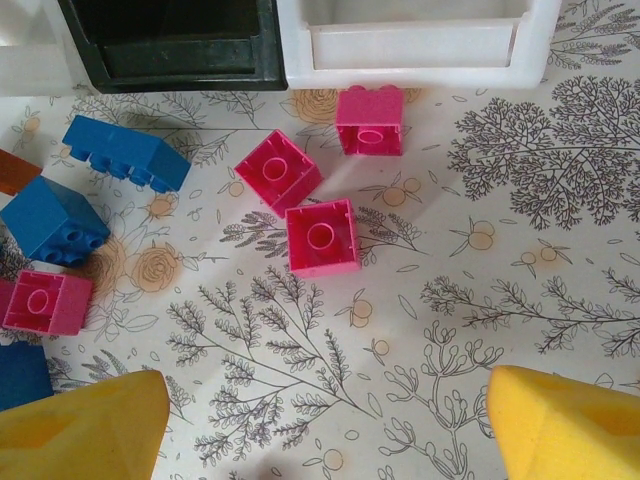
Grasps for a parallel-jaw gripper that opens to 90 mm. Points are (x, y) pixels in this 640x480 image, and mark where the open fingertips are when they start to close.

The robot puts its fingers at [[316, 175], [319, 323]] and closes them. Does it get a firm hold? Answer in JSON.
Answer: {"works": false, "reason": "blocked"}

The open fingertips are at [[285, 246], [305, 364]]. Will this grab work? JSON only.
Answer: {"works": false, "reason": "finger_hits_object"}

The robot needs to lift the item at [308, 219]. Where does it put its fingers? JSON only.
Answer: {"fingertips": [[265, 246], [391, 271]]}

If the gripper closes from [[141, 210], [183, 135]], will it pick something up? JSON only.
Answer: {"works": true}

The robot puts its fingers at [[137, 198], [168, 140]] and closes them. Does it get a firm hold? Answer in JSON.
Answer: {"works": true}

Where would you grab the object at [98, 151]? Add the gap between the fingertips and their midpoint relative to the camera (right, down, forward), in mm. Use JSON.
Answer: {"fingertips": [[117, 197], [152, 130]], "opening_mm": 46, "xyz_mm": [-114, -47, 236]}

